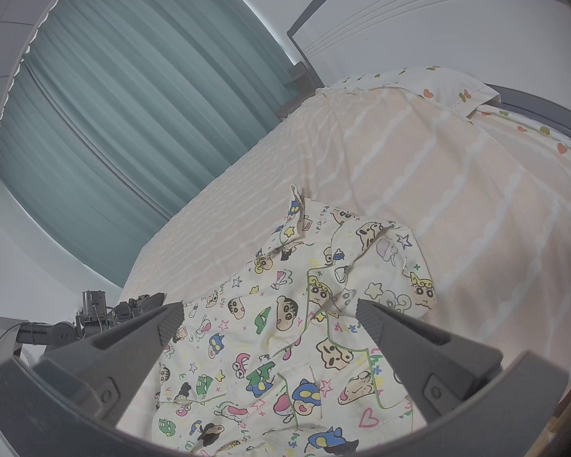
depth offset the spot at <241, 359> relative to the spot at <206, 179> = -1.25 m
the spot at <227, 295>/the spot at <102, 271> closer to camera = the spot at <227, 295>
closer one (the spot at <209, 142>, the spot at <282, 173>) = the spot at <282, 173>
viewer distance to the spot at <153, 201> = 1.49 m
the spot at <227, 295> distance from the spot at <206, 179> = 1.40 m
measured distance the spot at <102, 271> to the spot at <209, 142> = 2.28 m
